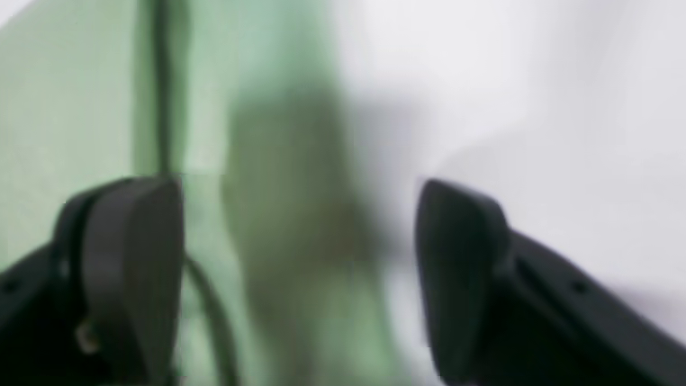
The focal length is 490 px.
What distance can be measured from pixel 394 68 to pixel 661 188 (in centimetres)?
6.2

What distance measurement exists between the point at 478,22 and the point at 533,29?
12 millimetres

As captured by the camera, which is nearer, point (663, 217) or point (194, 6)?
point (663, 217)

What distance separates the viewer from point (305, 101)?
0.446ft

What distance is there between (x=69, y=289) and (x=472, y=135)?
0.290 feet

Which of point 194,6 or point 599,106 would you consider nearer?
point 599,106

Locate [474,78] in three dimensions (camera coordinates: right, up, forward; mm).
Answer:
(29, 25, 117)

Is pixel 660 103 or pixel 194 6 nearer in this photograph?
pixel 660 103

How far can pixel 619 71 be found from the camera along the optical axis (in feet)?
0.349

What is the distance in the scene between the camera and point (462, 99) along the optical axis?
0.387ft

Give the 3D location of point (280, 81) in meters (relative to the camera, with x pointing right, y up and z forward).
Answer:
(-0.018, 0.030, 0.139)

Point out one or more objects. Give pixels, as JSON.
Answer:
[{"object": "T-shirt", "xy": [34, 123]}]

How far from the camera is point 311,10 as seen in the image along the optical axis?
13.5 centimetres

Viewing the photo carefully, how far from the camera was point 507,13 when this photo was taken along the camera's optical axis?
0.378 feet

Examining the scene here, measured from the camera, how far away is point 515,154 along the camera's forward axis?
113mm

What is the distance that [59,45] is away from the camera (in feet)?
0.571

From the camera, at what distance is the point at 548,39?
0.112m
